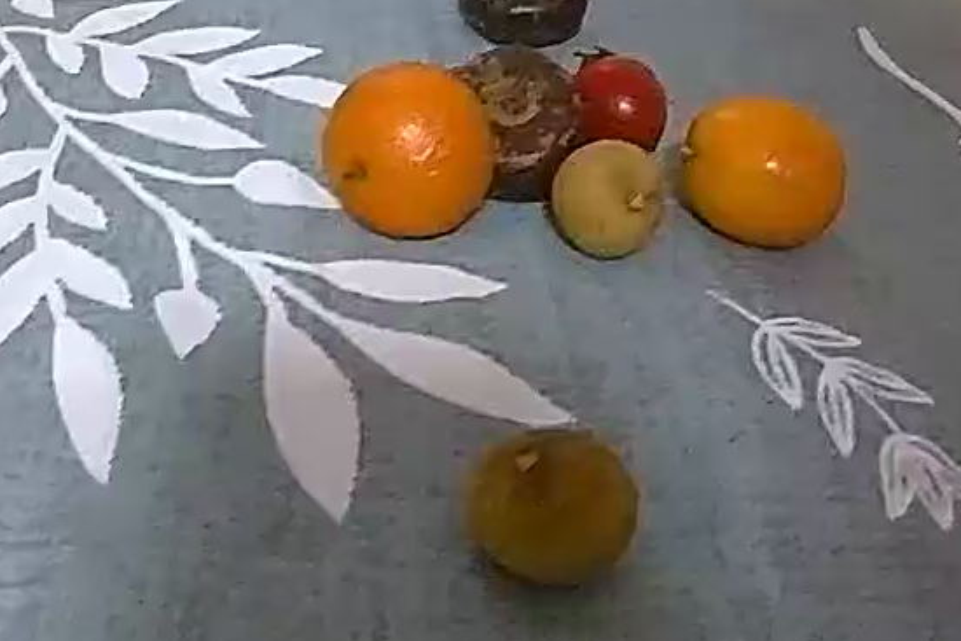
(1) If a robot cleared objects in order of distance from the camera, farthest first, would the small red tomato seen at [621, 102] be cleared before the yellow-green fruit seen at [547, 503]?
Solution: yes
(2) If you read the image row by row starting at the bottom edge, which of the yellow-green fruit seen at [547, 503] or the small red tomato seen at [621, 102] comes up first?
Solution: the yellow-green fruit
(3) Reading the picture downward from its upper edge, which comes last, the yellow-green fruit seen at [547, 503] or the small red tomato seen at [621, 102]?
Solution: the yellow-green fruit
